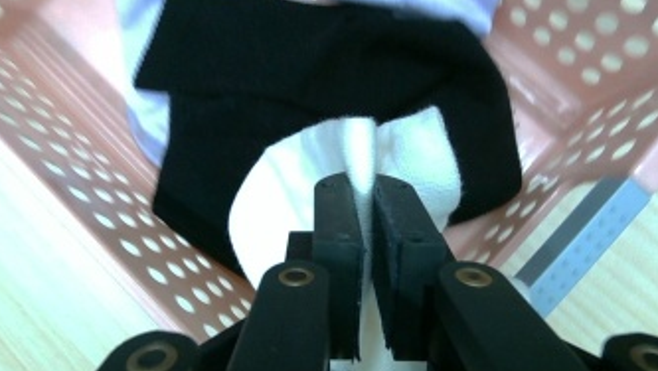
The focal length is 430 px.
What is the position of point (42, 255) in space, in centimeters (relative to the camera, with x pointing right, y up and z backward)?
(-15.8, -3.9, -23.3)

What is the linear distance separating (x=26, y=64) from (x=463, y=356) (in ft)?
0.907

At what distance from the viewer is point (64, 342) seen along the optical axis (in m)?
0.228

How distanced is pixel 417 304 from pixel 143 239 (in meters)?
0.134

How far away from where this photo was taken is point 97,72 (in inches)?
9.44

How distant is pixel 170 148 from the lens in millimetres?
200

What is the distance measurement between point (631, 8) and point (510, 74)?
2.63 inches

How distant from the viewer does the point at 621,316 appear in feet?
0.709

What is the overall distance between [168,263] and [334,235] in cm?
12.1

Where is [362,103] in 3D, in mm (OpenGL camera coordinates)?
(16, 40, -209)

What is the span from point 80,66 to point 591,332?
30.9 cm

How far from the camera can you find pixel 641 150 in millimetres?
146

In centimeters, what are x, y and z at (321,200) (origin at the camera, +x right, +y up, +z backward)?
(-0.2, -0.3, -9.5)

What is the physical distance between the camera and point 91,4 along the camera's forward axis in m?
0.243

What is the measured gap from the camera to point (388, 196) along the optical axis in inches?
3.80

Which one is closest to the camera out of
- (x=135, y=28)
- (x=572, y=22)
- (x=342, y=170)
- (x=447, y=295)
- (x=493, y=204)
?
(x=447, y=295)

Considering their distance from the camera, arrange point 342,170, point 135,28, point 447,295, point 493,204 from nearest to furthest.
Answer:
point 447,295
point 342,170
point 493,204
point 135,28

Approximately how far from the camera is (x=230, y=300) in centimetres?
19.1

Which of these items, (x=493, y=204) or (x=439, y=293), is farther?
(x=493, y=204)

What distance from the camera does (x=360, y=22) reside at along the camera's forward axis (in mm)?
203

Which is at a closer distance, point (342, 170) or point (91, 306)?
point (342, 170)

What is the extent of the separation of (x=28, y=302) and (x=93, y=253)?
0.124m

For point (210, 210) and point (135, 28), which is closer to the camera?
point (210, 210)
